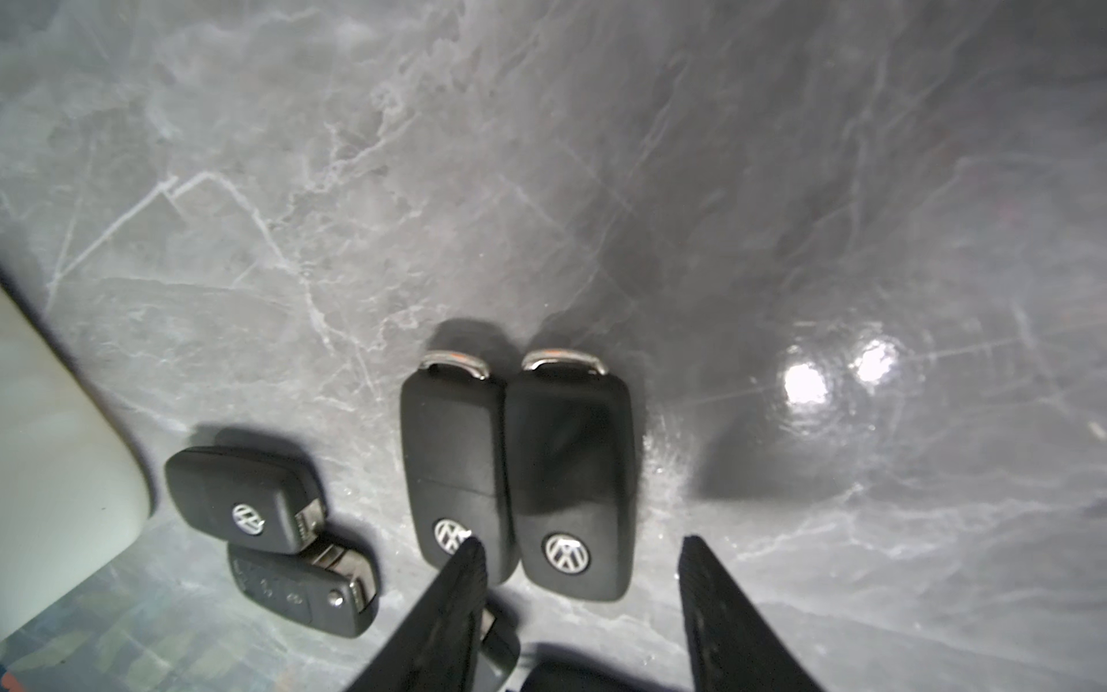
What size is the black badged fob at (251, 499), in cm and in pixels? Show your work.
Actual size: about 6.5 cm
Edges: (166, 482), (324, 514)
Size in the image = sqrt((324 - 166)^2 + (514 - 482)^2) = 161 px
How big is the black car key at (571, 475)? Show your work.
Actual size: about 6.4 cm
Edges: (565, 349), (578, 597)
Size in the image = sqrt((578 - 565)^2 + (597 - 349)^2) = 248 px
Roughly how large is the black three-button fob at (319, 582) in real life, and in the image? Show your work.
Actual size: about 6.2 cm
Edges: (227, 553), (374, 600)
Size in the image = sqrt((374 - 227)^2 + (600 - 553)^2) = 154 px
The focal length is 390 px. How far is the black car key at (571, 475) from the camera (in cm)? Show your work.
Distance from the camera = focal length * actual size / size in the image = 390 * 6.4 / 248 = 10.1 cm
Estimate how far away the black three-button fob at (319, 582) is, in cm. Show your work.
Distance from the camera = focal length * actual size / size in the image = 390 * 6.2 / 154 = 15.7 cm
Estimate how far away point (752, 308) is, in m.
0.088
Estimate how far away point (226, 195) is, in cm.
11.8
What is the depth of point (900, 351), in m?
0.083
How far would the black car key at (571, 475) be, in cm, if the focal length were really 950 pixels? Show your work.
Distance from the camera = focal length * actual size / size in the image = 950 * 6.4 / 248 = 24.5 cm
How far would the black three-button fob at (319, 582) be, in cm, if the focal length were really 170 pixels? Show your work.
Distance from the camera = focal length * actual size / size in the image = 170 * 6.2 / 154 = 6.8 cm
